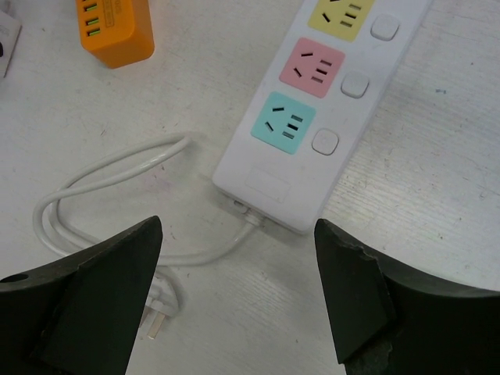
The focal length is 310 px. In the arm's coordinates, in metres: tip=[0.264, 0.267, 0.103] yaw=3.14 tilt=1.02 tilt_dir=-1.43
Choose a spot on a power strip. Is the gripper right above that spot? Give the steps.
Power strip: at (298, 136)
Spot straight below the gripper: (266, 227)
Error right in the picture ≈ 0.027 m
Error up in the picture ≈ 0.060 m
Picture right, in the arm's axes = (cos(yaw), sin(yaw)) = (cos(3.14), sin(3.14)) = (-1.000, 0.002)
Picture up, in the arm's axes = (-sin(yaw), cos(yaw)) = (-0.002, -1.000)
Move = error right × picture right + error up × picture up = 0.027 × (-1.000, 0.002) + 0.060 × (-0.002, -1.000) = (-0.027, -0.060) m
New position = tip + move = (0.264, 0.267) + (-0.027, -0.060) = (0.237, 0.207) m
Length of the move = √((-0.027)² + (-0.060)²) = 0.066 m
Lined up (within 0.02 m)? 0.066 ≥ 0.02, so no
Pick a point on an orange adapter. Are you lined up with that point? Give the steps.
Orange adapter: at (115, 26)
Spot straight below the gripper: (266, 227)
Error right in the picture ≈ -0.114 m
Error up in the picture ≈ 0.156 m
Picture right, in the arm's axes = (cos(yaw), sin(yaw)) = (cos(3.14), sin(3.14)) = (-1.000, 0.002)
Picture up, in the arm's axes = (-sin(yaw), cos(yaw)) = (-0.002, -1.000)
Move = error right × picture right + error up × picture up = -0.114 × (-1.000, 0.002) + 0.156 × (-0.002, -1.000) = (0.114, -0.156) m
New position = tip + move = (0.264, 0.267) + (0.114, -0.156) = (0.378, 0.111) m
Length of the move = √(0.114² + (-0.156)²) = 0.193 m
Lined up (within 0.02 m)? 0.193 ≥ 0.02, so no
